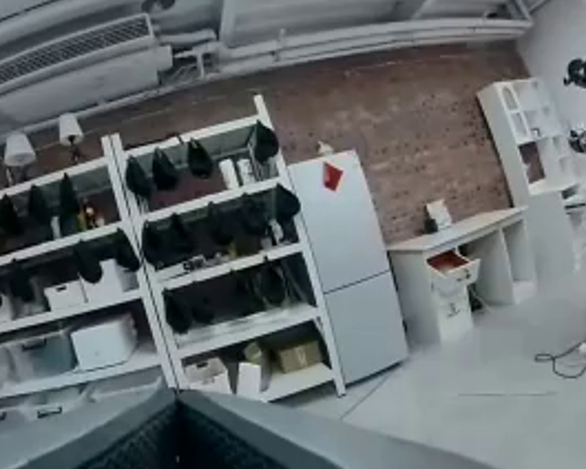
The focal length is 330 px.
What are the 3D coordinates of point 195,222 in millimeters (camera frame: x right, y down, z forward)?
(-645, -83, 2188)

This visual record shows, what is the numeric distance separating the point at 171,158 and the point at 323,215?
1106 mm

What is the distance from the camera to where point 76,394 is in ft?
6.04

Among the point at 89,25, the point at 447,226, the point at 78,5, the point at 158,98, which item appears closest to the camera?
the point at 78,5

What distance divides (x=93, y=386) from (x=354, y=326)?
181.4cm

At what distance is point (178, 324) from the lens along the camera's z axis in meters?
1.94

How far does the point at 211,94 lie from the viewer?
284.1 cm

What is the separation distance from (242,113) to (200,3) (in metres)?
1.01

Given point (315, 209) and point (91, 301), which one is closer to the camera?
point (91, 301)

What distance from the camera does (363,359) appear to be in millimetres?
2365

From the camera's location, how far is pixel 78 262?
5.737 feet

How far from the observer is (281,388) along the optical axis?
217.8 centimetres

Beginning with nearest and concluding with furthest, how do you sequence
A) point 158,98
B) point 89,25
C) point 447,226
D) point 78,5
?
point 78,5
point 89,25
point 158,98
point 447,226

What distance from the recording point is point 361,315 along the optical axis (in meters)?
2.37

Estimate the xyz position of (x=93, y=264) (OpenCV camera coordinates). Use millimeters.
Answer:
(-1196, 192, 1786)

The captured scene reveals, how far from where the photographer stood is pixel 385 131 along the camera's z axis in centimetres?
334.1

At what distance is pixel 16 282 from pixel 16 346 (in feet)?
1.58

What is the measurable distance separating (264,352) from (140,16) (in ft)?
8.13

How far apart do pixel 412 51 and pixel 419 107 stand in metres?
0.67

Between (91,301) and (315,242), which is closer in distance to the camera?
(91,301)

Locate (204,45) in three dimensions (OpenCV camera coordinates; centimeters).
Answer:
(-61.8, -149.7, 236.2)

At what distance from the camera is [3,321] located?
1.62 meters

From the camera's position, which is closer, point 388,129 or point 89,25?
point 89,25
